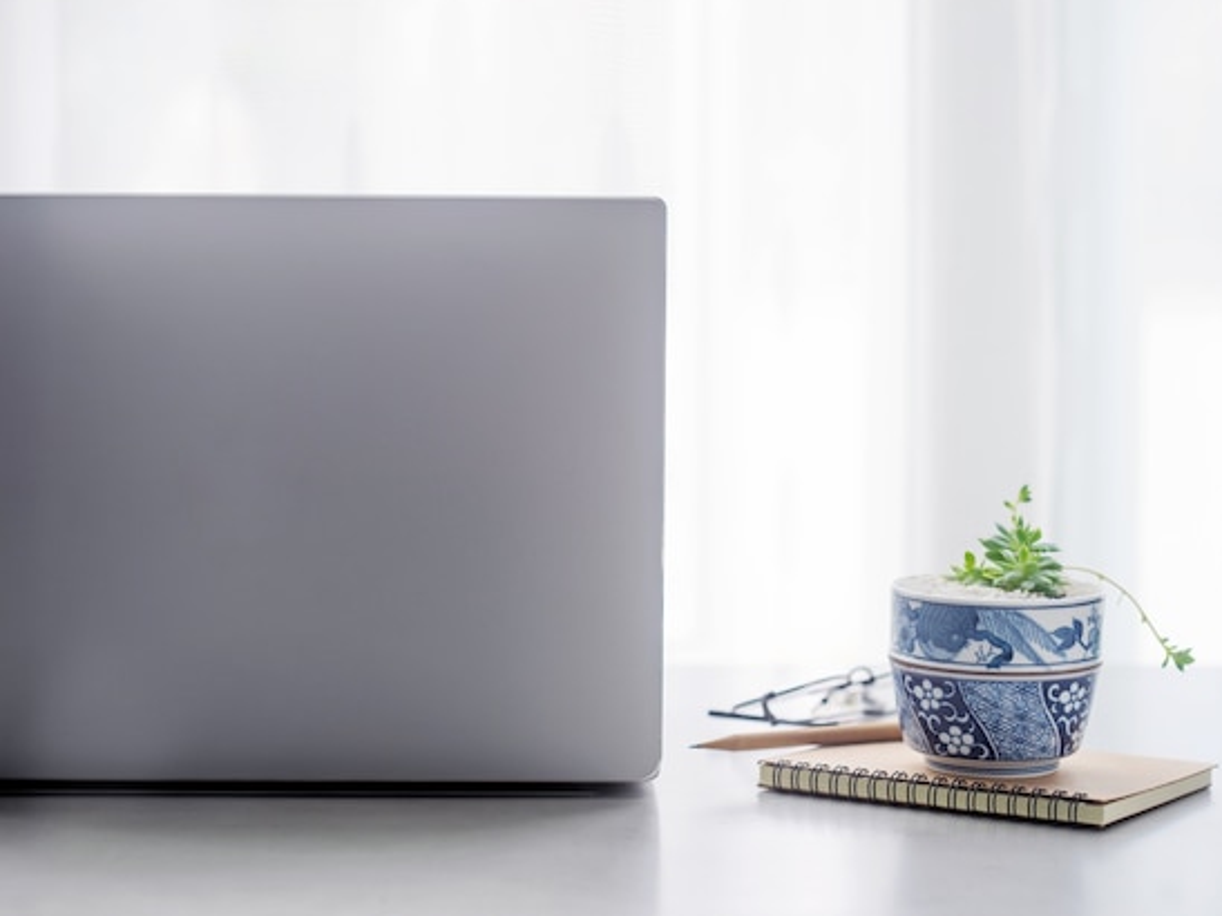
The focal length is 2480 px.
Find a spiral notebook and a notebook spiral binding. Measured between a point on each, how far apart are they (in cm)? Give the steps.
Spiral notebook: at (990, 796), depth ~ 92.3 cm
Notebook spiral binding: at (930, 792), depth ~ 93.6 cm
Offset across the image ~ 2.1 cm
Depth offset = 93.6 - 92.3 = 1.3 cm
Total distance = sqrt(offset across the image**2 + depth offset**2) = sqrt(2.1**2 + 1.3**2) = 2.5 cm
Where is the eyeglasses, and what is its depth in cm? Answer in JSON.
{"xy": [818, 700], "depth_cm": 116.5}
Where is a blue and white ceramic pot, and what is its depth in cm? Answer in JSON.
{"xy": [993, 675], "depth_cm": 93.4}
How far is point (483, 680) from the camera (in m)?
0.944
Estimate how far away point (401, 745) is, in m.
0.947
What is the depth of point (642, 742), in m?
0.954
